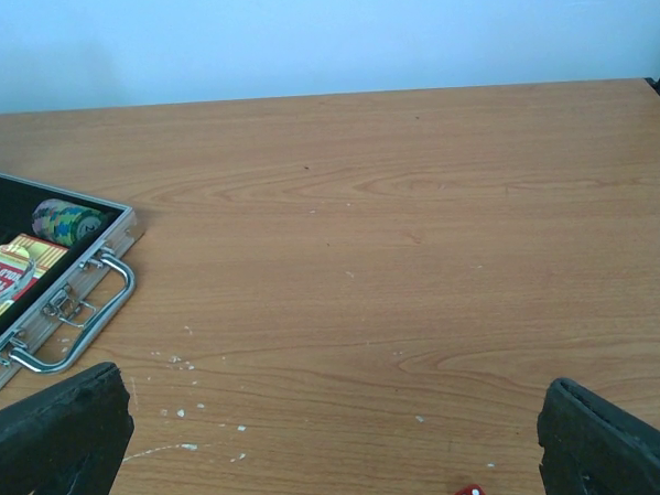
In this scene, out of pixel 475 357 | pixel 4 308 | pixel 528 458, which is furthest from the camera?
pixel 4 308

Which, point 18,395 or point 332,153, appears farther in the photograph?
point 332,153

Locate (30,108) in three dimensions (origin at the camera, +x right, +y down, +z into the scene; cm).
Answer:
(-44.9, -20.8, 63.9)

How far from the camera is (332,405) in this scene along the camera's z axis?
0.943 ft

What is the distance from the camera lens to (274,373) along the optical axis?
307 mm

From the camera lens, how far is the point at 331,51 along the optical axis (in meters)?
0.550

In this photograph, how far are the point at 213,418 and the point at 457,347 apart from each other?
0.175 meters

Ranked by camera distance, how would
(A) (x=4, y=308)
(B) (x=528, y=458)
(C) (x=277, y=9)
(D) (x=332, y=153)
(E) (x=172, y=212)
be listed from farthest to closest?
(C) (x=277, y=9), (D) (x=332, y=153), (E) (x=172, y=212), (A) (x=4, y=308), (B) (x=528, y=458)

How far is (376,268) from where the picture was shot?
0.361 meters

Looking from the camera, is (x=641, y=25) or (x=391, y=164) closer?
(x=391, y=164)

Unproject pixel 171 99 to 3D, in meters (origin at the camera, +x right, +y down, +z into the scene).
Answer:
(-0.228, -0.212, 0.615)

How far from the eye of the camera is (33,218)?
15.24 inches

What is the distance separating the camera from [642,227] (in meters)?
0.364

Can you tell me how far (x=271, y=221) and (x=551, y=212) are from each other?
25.7 cm

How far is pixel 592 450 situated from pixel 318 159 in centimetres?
42.0

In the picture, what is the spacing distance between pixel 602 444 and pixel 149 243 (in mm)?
400

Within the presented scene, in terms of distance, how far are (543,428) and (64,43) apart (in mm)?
686

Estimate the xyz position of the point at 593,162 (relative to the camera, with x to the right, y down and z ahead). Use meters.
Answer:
(0.264, -0.085, 0.426)

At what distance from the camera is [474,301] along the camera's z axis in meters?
0.331

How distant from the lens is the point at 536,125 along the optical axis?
476 millimetres

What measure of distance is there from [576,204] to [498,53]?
0.256 metres

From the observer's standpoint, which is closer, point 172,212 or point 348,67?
point 172,212

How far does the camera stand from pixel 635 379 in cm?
27.9
